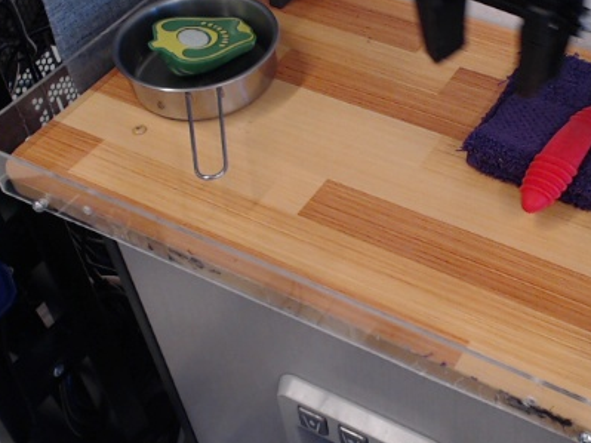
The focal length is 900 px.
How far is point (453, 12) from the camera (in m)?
0.460
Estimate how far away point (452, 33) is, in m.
0.467
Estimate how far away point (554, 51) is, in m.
0.437
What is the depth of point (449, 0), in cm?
46.0
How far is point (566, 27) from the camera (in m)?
0.407
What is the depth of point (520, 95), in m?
0.436
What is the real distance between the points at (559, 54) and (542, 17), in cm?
3.9
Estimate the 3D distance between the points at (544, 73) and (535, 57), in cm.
2.4
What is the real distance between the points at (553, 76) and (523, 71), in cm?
2.5
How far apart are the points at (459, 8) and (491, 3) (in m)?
0.036
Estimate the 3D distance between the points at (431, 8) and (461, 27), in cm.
3.2
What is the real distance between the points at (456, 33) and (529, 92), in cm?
6.2
